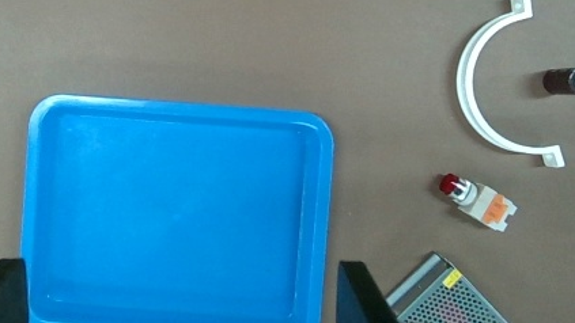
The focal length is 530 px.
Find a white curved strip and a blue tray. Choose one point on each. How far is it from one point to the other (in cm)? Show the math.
White curved strip: at (519, 4), depth ≈ 59.0 cm
Blue tray: at (176, 217), depth ≈ 59.9 cm
Difference across the image ≈ 45.7 cm
Depth difference = 59.9 − 59.0 = 0.9 cm
Straight-line distance = √(difference across the image² + depth difference²) = √(45.7² + 0.9²) = 45.7 cm
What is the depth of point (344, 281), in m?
0.140
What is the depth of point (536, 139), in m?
0.605
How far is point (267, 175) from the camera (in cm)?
60.0
